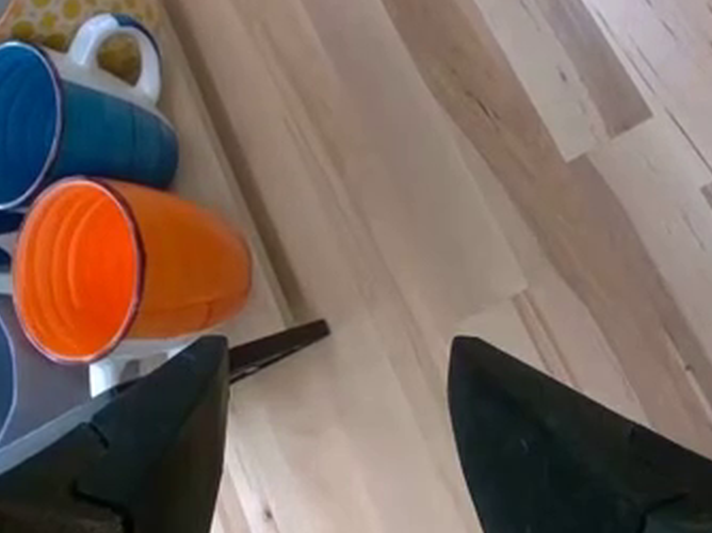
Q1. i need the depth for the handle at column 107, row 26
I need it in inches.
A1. About 13.7 in

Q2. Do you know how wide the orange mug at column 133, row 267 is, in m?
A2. About 0.081 m

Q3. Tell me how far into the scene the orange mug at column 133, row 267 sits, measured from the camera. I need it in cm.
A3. About 29.8 cm

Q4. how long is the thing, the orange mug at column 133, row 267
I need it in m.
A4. About 0.121 m

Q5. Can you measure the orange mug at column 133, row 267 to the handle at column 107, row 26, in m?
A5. About 0.133 m

